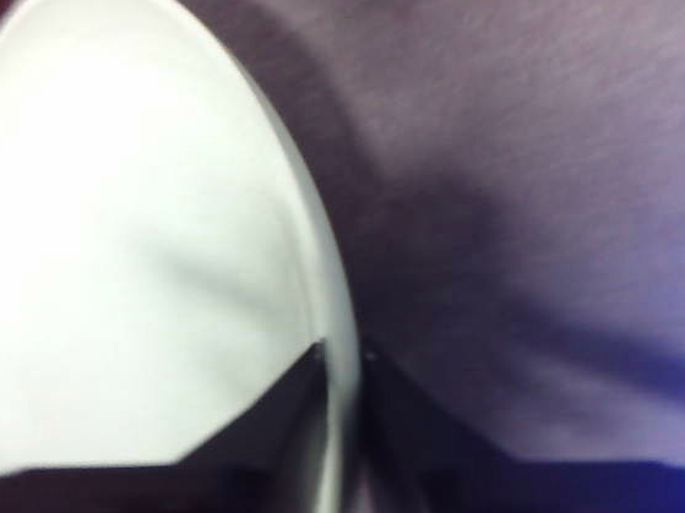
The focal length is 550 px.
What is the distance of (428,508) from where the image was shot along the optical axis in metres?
0.072

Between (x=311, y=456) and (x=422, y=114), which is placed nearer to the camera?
(x=311, y=456)

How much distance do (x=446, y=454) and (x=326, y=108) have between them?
9.9 cm

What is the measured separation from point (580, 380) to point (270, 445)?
0.261 ft

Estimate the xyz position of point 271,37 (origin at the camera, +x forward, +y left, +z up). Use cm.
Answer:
(15.5, 2.0, 6.1)

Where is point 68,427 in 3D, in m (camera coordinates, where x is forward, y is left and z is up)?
(0.213, 0.104, -0.065)

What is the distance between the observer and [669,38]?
11.1cm

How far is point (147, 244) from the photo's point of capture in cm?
18.3

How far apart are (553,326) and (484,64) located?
6.3cm

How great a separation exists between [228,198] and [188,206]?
0.017 m

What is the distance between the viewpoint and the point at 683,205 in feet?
0.376

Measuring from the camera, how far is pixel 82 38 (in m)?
0.167

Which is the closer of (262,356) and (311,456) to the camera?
(311,456)

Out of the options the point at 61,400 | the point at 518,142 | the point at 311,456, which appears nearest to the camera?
the point at 311,456

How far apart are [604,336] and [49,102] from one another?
0.183 metres

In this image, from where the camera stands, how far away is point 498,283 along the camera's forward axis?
13.4cm

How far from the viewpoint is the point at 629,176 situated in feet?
0.389

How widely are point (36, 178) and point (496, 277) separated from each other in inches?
6.65

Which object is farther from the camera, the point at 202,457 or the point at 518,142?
the point at 518,142

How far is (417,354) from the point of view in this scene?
14.7cm

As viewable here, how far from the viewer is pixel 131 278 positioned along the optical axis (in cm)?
19.0

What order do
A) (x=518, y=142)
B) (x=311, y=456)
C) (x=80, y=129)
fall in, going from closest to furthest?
(x=311, y=456)
(x=518, y=142)
(x=80, y=129)

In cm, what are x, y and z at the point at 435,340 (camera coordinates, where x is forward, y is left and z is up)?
(14.4, -2.4, -2.2)
